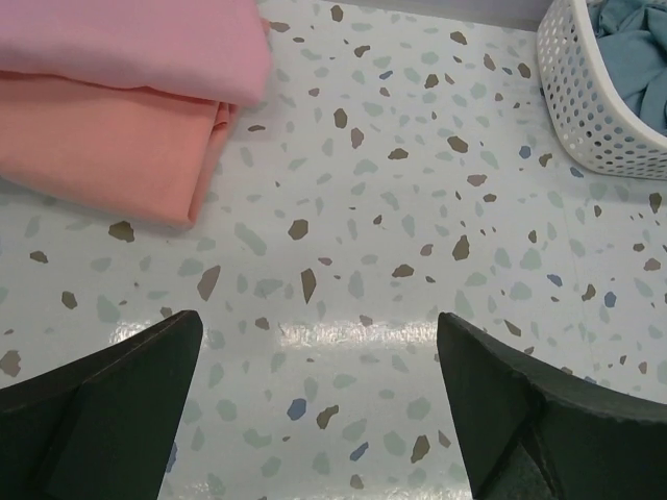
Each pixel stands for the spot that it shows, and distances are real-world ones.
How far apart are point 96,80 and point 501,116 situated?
13.63 inches

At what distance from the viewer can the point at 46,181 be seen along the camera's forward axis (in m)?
0.258

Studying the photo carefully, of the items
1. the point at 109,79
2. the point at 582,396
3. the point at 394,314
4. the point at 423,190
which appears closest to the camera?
the point at 582,396

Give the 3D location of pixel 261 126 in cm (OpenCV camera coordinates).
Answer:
(-6.7, -10.8, 34.4)

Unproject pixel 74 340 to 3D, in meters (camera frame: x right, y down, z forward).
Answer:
(-0.179, 0.059, 0.271)

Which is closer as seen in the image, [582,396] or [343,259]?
[582,396]

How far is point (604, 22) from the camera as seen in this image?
1.396ft

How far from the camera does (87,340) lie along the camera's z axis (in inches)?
10.74

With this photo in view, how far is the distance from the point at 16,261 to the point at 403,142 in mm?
314

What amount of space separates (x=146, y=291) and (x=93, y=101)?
0.131 m

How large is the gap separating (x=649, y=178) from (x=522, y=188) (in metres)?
0.144

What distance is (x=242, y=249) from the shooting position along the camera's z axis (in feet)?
1.022

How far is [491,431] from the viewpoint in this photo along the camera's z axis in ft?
0.318

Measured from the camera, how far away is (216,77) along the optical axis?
0.892 ft

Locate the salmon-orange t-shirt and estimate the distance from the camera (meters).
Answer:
[104, 146], 0.263 meters

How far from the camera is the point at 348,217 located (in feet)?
1.103

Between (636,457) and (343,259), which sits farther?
(343,259)

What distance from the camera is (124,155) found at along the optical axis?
0.876 feet
